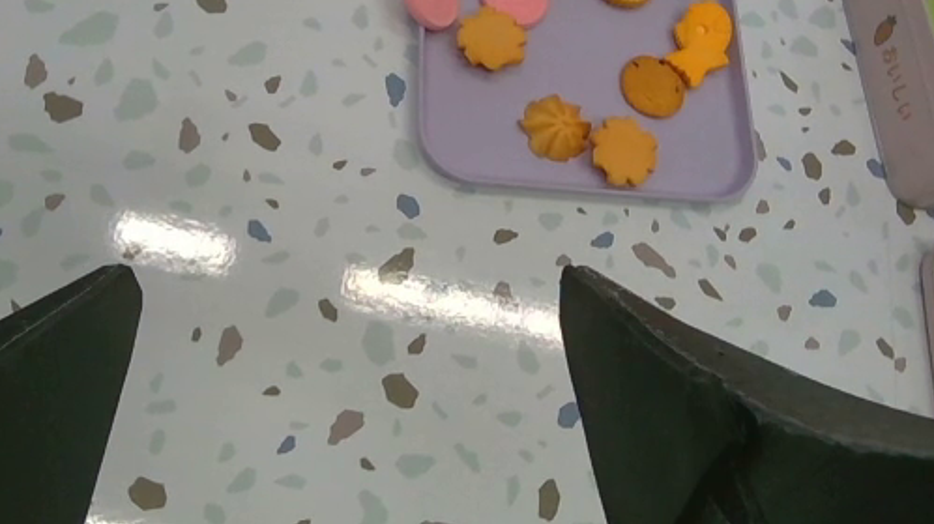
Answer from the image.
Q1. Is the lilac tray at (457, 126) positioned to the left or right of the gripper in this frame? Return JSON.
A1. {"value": "right"}

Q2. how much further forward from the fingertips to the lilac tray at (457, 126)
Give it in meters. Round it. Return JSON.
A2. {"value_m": 0.23}

